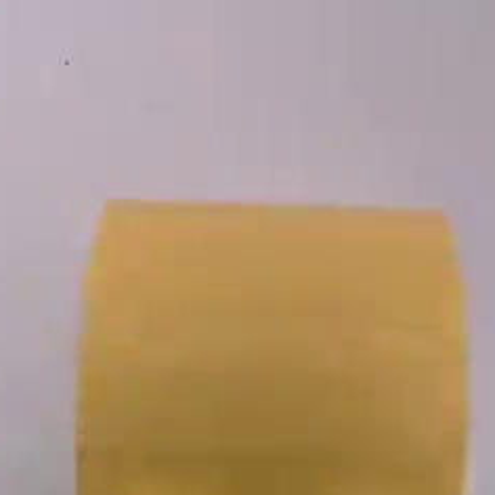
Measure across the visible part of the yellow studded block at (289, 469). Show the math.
True size: about 3.3 cm
Edges: (78, 469), (462, 469)
Size in pixels = 462 - 78 = 384 px
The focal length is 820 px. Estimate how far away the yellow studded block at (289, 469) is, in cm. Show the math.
Distance = focal length * true size / size in pixels = 820 * 3.3 / 384 = 7.0 cm
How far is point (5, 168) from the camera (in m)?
0.208
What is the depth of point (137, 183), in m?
0.209
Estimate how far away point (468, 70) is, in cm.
22.0
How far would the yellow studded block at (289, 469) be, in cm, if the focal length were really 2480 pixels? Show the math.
Distance = focal length * true size / size in pixels = 2480 * 3.3 / 384 = 21.3 cm
